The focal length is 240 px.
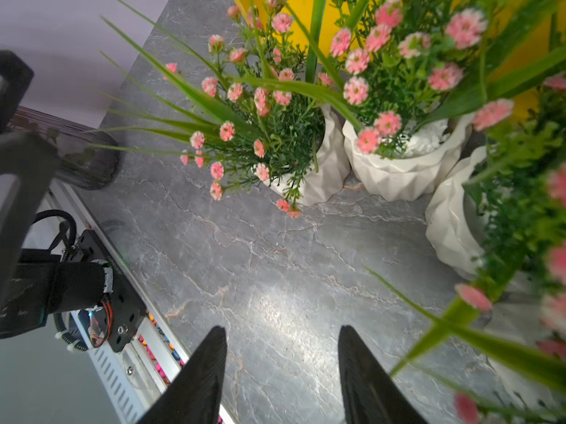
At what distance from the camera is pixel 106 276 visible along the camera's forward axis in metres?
0.348

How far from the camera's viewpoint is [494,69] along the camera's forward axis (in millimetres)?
93

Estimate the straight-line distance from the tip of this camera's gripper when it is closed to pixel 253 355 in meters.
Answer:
0.190

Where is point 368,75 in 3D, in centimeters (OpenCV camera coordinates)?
(3.7, -5.6, 10.4)

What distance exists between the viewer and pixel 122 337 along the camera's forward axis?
1.069 ft

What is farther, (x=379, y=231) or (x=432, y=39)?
(x=379, y=231)

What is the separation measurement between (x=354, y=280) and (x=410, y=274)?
0.049 m

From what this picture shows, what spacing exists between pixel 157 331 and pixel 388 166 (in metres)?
0.339

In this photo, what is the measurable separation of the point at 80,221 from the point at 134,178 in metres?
0.146

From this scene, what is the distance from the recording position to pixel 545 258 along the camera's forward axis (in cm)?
7.7

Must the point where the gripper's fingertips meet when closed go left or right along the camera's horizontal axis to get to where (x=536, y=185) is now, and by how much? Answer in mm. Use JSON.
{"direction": "right", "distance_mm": 81}

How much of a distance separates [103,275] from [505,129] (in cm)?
44.3

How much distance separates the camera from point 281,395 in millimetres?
240

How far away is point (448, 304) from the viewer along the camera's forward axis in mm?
201

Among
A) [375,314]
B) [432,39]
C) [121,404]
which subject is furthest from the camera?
[121,404]

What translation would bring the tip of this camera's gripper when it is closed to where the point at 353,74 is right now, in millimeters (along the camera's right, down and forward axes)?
(32, -106, 9)

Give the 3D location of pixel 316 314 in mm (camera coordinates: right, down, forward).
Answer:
(33, 95, 240)

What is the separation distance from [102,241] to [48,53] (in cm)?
32.1

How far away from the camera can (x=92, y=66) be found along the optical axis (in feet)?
1.454

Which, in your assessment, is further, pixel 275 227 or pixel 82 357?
pixel 82 357

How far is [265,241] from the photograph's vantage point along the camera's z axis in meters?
0.275

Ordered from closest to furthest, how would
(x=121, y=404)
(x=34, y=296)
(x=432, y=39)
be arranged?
(x=432, y=39)
(x=34, y=296)
(x=121, y=404)

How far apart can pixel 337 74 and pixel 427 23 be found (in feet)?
0.123

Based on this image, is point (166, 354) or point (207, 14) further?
point (207, 14)

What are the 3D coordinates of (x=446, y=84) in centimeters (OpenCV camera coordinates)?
(6.4, -4.7, 9.3)

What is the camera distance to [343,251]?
24.0 cm

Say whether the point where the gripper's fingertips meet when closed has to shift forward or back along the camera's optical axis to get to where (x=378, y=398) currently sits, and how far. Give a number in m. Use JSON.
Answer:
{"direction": "back", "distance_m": 0.031}
